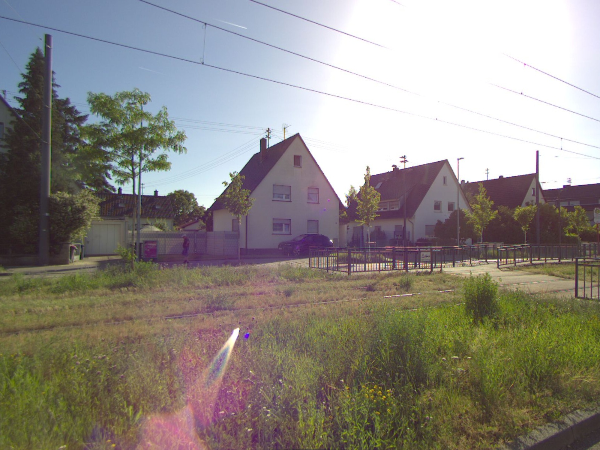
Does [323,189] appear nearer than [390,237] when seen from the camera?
Yes

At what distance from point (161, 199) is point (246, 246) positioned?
36.5 m

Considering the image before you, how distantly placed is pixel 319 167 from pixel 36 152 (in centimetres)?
2017

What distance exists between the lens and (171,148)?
41.3 feet

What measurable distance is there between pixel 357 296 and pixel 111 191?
58817mm

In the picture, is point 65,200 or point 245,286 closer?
point 245,286

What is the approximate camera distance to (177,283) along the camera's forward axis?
10.2 m

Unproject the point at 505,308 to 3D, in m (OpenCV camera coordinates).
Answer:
(3.37, 1.31, 5.96)

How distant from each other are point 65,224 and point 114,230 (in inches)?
387

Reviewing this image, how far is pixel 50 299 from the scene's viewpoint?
775 cm

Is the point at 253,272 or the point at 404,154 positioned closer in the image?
the point at 253,272

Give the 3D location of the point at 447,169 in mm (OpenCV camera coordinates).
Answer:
(16646, -6024, 41203)

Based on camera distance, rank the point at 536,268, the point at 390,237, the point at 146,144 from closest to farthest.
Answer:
1. the point at 146,144
2. the point at 536,268
3. the point at 390,237

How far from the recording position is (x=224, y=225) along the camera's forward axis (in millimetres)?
34245

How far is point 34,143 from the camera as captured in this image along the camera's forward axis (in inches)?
806

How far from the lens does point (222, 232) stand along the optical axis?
30.4 m

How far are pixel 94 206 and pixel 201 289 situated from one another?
15.0m

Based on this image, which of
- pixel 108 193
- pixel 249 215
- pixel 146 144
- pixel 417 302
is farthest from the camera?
pixel 108 193

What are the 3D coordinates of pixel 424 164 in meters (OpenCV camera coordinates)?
(14.50, -6.70, 42.55)

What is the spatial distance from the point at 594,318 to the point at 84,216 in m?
21.4

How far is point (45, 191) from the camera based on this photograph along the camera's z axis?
18.5m

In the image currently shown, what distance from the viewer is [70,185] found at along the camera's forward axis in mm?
20933

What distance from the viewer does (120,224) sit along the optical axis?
95.1 feet
